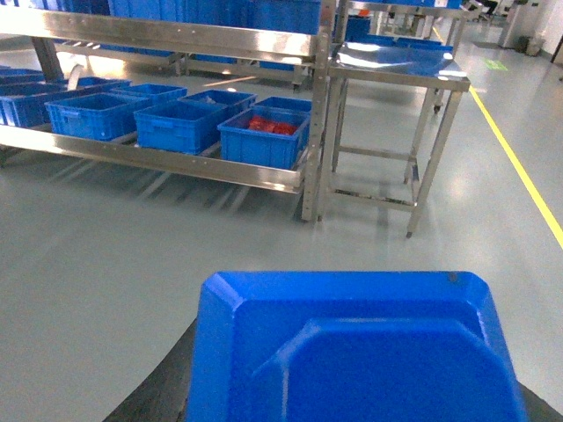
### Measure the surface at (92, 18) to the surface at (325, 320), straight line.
around 5.7 feet

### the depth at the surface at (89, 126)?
around 5.6 feet

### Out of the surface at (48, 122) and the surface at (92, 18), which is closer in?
the surface at (92, 18)

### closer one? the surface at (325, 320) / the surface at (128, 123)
the surface at (325, 320)

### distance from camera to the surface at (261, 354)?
around 0.2 feet

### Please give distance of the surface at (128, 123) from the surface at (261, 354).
around 6.7 feet

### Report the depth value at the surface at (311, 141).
around 5.3 feet

